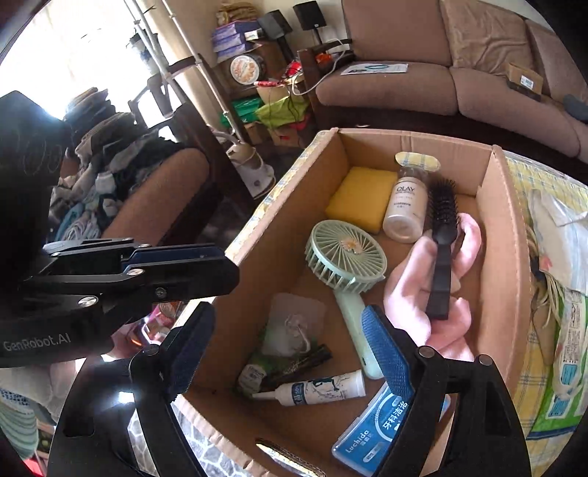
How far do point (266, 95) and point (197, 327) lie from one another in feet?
4.411

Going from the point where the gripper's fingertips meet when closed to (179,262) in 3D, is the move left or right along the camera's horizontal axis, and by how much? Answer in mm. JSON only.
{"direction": "left", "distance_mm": 49}

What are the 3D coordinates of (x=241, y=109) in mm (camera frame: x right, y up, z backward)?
(-329, 933, -1350)

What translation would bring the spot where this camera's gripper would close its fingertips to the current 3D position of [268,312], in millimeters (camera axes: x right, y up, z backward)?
(-23, -37, -104)

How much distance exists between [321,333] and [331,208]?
0.500 feet

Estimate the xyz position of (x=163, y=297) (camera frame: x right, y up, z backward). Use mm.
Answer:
(-53, -23, -83)

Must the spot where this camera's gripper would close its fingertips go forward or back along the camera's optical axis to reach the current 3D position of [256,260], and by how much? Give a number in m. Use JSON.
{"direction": "forward", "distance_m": 0.074}

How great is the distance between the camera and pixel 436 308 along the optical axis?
15.7 cm

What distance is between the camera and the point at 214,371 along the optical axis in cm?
18.1

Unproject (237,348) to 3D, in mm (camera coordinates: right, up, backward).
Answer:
(-51, -103, -202)

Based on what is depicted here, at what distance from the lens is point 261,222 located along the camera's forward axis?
0.695ft

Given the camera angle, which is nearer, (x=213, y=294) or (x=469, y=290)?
(x=213, y=294)

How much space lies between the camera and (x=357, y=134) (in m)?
0.267

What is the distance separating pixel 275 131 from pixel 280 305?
126.4 cm

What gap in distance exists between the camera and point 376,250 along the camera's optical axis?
0.224 m

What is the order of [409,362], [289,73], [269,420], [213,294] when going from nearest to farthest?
[409,362] → [213,294] → [269,420] → [289,73]

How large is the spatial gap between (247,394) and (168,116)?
886mm

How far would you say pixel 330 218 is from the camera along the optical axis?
28.1cm

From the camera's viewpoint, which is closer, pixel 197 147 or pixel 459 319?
pixel 459 319

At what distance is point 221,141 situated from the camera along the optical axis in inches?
40.95

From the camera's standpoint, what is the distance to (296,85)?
947mm

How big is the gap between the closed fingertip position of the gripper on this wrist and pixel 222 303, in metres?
0.077

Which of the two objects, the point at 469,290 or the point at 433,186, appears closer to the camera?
the point at 469,290

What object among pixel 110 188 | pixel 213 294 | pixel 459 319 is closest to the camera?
pixel 213 294

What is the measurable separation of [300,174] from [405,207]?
0.392 feet

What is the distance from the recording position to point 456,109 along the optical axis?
56.0 centimetres

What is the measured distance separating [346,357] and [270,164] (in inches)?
48.83
